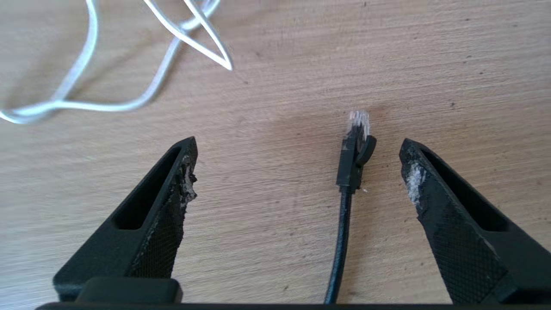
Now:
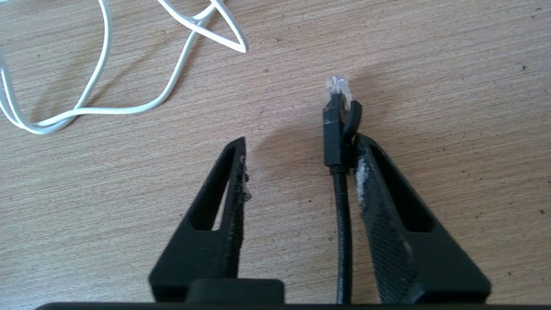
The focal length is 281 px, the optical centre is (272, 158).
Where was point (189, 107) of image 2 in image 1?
[173, 110]
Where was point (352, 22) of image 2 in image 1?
[325, 47]
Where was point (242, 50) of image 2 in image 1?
[226, 62]
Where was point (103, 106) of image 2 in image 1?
[87, 101]
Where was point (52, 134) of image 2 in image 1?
[30, 124]
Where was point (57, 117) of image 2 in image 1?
[36, 108]
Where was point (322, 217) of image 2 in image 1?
[287, 215]
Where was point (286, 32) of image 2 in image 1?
[267, 49]
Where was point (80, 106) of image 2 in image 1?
[62, 98]
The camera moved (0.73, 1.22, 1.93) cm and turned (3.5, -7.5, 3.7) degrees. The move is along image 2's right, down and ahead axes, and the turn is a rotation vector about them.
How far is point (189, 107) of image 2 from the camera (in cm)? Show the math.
In image 1: (173, 110)
Lens distortion: small
Corrected for the turn = (173, 110) rotated by (-3.5, 7.5, -3.7) degrees = (211, 134)
Shift in y = 134 - 107 = 27 px
Pixels from centre = 134 - 158 = -24 px
Depth = (focal length * move down - pixels from centre * move ahead) / shift = (281 * 1.22 - (-24) * 1.93) / 27 = (342.82 - (-46.32)) / 27 = 389.14 / 27 = 14.4 cm
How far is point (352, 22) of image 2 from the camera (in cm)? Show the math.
In image 1: (325, 47)
Lens distortion: small
Corrected for the turn = (325, 47) rotated by (-3.5, 7.5, -3.7) degrees = (356, 59)
Shift in y = 59 - 22 = 37 px
Pixels from centre = 59 - 158 = -99 px
Depth = (focal length * move down - pixels from centre * move ahead) / shift = (281 * 1.22 - (-99) * 1.93) / 37 = (342.82 - (-191.07)) / 37 = 533.89 / 37 = 14.4 cm
